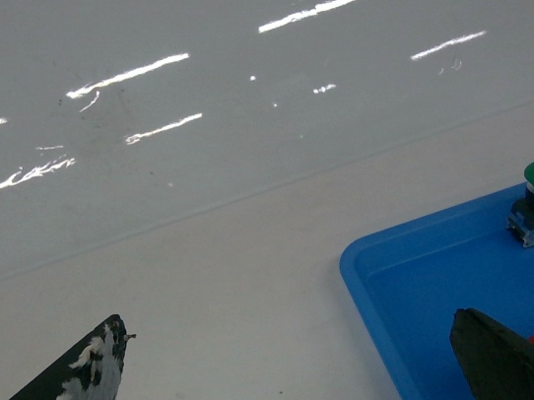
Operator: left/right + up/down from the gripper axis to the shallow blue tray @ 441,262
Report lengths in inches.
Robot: Move 6.5 in to the right and 5.5 in down.
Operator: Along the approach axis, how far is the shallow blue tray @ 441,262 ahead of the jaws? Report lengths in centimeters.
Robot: The shallow blue tray @ 441,262: 23.6 cm.
